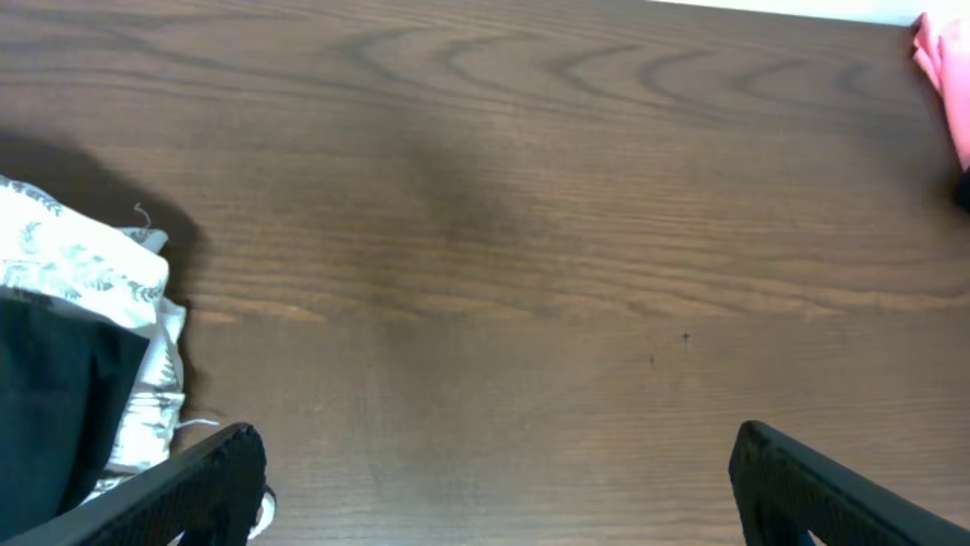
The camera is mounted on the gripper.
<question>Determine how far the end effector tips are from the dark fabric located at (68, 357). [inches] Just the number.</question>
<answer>10.4</answer>
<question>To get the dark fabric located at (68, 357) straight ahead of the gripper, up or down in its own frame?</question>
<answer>down</answer>
